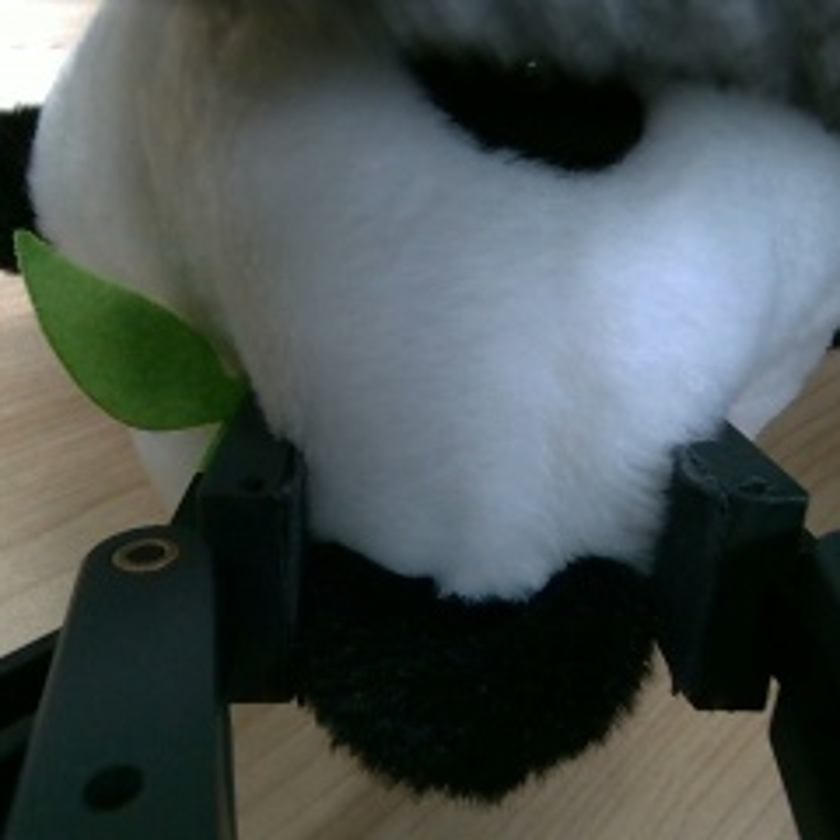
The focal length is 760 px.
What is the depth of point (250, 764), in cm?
12.0
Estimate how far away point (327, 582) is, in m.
0.087
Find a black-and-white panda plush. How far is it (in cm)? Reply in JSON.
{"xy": [526, 222], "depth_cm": 8.4}
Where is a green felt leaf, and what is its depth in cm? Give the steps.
Pixel: (145, 362)
Edge pixels: (83, 387), (143, 296)
Apparent size = √((143 − 83)² + (387 − 296)²) = 109 px
Real size ≈ 1.8 cm
Depth = focal length × real size ÷ apparent size = 760 × 1.8 ÷ 109 = 12.6 cm
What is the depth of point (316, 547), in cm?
8.8
